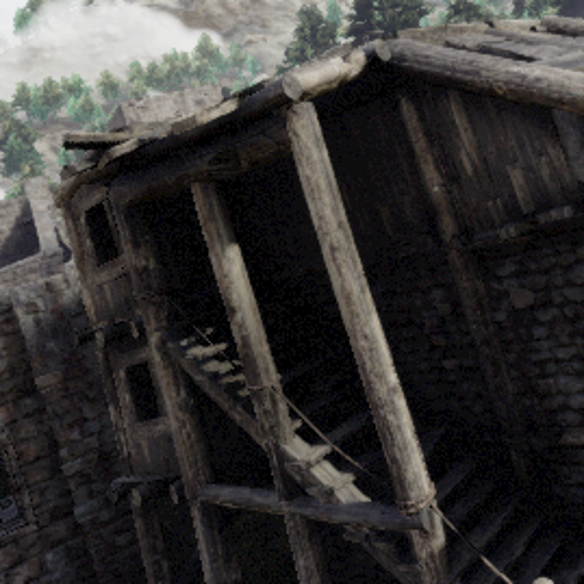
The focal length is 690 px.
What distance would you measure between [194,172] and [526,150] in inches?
185

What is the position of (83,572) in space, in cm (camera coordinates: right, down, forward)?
(-439, 593, 1827)

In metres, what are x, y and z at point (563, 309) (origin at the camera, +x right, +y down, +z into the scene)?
(3.63, 0.24, 9.07)

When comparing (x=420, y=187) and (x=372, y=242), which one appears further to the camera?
(x=372, y=242)

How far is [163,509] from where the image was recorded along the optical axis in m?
21.1

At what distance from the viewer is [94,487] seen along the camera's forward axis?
704 inches

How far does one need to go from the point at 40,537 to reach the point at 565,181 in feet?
47.6

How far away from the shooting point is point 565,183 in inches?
332

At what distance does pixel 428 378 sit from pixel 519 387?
1.64 m

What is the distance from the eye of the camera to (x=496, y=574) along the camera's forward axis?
30.0 feet

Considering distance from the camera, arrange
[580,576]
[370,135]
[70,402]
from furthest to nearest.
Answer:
[70,402] > [370,135] > [580,576]

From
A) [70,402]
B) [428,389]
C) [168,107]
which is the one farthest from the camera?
[168,107]

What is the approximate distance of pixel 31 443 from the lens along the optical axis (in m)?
17.8

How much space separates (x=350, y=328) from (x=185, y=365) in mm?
3978

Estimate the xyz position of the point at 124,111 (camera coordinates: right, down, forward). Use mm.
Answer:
(-9544, -10679, 41437)

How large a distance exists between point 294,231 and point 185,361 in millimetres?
2749

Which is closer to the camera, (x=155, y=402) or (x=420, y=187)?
(x=420, y=187)

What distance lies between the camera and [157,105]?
42031 millimetres

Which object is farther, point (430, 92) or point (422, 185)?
point (422, 185)

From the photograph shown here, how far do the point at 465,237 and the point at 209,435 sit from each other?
223 inches

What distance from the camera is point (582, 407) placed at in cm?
926

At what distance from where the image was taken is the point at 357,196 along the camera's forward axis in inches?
438

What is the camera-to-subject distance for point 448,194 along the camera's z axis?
32.1ft
